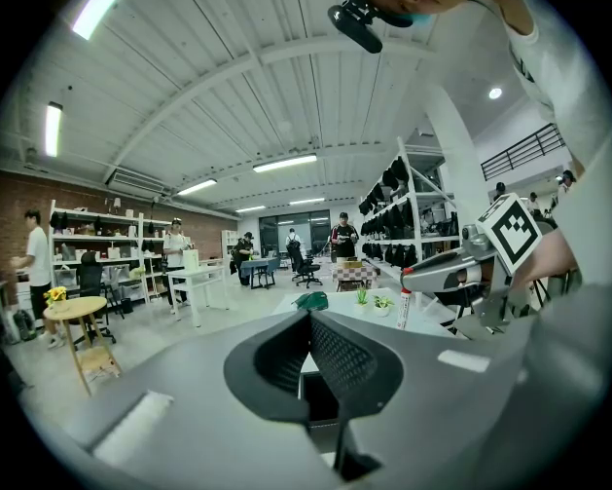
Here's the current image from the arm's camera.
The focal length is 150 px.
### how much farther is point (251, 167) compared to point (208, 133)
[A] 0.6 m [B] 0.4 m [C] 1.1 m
[C] 1.1 m

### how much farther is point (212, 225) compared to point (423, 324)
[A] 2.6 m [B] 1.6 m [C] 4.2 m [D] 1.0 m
[C] 4.2 m

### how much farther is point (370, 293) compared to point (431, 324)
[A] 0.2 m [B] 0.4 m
[B] 0.4 m

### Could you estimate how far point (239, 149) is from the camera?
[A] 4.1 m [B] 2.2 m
[B] 2.2 m

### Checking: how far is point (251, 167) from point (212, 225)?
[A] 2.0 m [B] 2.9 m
[B] 2.9 m

